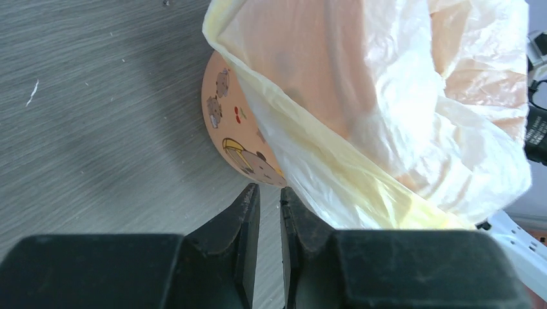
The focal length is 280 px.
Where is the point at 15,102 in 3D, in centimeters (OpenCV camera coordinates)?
(-22.3, -4.6, 23.8)

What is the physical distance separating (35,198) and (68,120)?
75mm

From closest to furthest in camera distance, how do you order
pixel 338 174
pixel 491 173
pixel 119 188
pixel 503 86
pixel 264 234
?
pixel 338 174 < pixel 491 173 < pixel 503 86 < pixel 119 188 < pixel 264 234

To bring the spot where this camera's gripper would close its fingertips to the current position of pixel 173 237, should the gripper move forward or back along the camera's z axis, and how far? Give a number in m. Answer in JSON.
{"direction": "back", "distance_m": 0.114}

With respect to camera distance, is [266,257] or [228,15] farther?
[266,257]

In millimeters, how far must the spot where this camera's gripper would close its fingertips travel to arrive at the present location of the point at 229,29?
103

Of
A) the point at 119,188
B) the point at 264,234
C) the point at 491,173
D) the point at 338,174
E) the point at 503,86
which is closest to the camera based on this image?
the point at 338,174

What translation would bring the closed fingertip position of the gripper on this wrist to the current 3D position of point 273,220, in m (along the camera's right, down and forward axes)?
(0.003, 0.072, 0.240)

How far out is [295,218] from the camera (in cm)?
9.4

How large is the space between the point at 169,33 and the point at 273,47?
0.21 meters

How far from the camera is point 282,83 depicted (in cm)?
15.6

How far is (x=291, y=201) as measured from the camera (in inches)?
4.46

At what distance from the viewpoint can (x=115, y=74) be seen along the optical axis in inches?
11.08

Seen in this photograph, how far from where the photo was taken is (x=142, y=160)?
29.5 cm

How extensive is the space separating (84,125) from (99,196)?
7.0 cm

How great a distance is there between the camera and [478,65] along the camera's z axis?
0.24 meters

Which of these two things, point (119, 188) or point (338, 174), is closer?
point (338, 174)

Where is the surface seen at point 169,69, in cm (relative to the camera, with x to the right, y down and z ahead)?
(-11.7, -9.8, 31.2)

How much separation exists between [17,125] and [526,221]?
95.9 centimetres

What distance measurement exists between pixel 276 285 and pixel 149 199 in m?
0.21

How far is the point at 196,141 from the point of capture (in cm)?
32.9

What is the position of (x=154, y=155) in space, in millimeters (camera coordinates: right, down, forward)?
(-129, -1, 302)

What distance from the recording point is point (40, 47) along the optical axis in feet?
0.81

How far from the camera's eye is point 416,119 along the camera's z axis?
0.14 m

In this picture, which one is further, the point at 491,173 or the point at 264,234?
the point at 264,234

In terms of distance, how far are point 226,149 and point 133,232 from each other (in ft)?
0.42

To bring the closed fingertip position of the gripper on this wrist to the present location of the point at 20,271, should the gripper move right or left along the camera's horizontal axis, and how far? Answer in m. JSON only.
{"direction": "left", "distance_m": 0.026}
